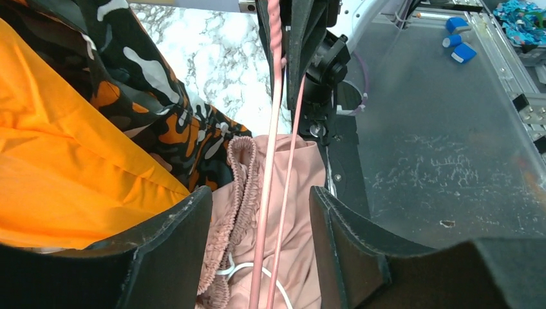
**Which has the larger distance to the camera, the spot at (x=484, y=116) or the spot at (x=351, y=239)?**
spot at (x=484, y=116)

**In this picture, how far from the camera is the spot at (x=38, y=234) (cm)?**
23.2

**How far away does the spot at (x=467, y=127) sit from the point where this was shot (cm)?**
57.3

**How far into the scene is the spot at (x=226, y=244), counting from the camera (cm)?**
32.8

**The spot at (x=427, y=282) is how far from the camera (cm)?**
4.3

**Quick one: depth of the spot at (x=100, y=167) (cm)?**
17.6

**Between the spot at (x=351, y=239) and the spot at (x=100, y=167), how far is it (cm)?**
16.6

